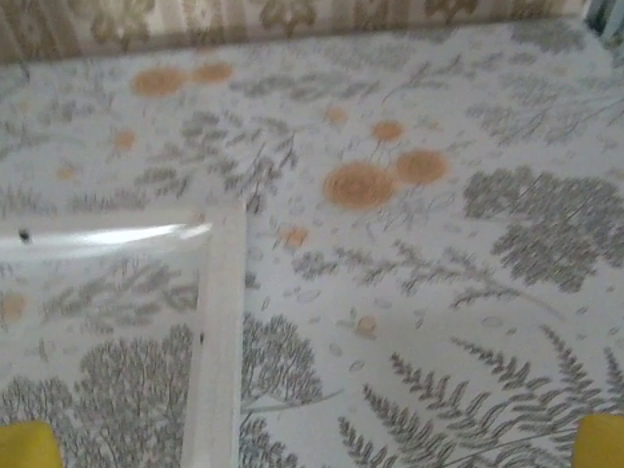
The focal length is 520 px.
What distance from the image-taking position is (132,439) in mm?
211

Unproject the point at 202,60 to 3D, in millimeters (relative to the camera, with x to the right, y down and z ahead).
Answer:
(-84, -133, 400)

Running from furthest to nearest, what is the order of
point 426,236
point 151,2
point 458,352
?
1. point 151,2
2. point 426,236
3. point 458,352

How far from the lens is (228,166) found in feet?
1.05

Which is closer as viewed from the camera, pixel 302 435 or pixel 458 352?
pixel 302 435

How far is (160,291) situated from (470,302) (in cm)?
15.2

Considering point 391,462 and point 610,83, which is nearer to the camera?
point 391,462

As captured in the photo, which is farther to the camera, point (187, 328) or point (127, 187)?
point (127, 187)

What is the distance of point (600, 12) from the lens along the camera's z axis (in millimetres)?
457

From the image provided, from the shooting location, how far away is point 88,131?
1.139 feet

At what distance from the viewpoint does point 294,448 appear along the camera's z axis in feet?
0.68

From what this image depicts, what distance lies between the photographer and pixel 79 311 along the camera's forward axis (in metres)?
0.25

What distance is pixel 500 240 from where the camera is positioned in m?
0.28

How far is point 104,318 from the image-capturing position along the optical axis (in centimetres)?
25.0

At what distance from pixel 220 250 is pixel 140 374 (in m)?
0.08

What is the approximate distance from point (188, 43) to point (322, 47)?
0.12 m

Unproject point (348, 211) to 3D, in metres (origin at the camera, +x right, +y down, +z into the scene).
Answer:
(0.021, -0.013, 0.292)

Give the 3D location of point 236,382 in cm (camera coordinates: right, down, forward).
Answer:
(-3.3, 6.5, 22.6)

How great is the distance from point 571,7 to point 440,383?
40.3cm

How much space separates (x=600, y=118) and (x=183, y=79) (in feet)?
0.95

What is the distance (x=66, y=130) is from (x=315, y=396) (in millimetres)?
252

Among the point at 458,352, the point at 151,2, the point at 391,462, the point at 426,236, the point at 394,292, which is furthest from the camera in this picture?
the point at 151,2

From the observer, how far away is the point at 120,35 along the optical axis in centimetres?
43.7
